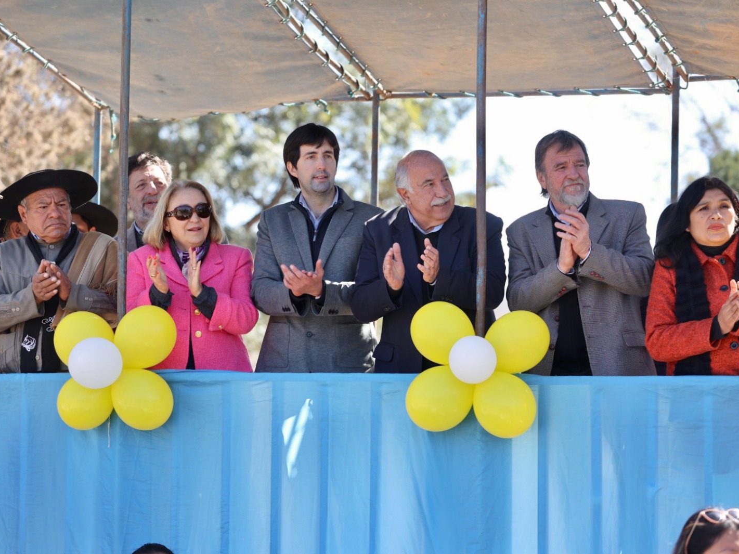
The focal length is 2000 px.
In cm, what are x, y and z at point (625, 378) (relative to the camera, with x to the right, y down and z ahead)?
(92, 36, 715)

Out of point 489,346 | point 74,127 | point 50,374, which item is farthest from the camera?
point 74,127

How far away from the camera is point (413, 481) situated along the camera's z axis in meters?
7.39

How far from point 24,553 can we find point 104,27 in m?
3.61

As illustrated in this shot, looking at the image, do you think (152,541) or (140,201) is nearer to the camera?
(152,541)

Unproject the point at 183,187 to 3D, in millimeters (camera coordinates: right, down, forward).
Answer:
(-873, -421, 9386)

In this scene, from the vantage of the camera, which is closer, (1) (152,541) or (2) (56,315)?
(1) (152,541)

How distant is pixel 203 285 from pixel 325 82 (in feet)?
13.3

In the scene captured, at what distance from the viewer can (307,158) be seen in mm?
9853

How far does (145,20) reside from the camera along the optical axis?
35.5ft

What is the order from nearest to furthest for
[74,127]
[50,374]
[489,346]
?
[489,346] → [50,374] → [74,127]

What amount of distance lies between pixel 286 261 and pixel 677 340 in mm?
2397

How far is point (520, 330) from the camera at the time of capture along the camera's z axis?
23.5ft

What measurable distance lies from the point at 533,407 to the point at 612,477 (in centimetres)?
39

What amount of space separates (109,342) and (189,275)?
107 cm

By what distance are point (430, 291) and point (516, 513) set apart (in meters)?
1.64

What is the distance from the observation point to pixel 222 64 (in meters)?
12.0

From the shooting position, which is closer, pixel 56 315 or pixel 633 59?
pixel 56 315

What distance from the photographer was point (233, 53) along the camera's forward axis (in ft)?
38.4

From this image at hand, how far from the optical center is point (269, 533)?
7646 millimetres

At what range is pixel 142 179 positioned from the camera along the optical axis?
11.6 metres

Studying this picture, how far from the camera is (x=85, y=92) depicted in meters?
13.1

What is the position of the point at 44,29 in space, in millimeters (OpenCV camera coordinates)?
(-1811, -1383, 11171)
